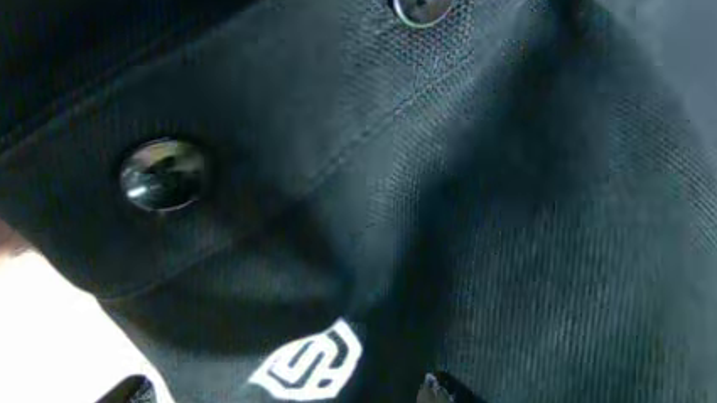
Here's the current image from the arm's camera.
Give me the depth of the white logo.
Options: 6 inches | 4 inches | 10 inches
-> 4 inches
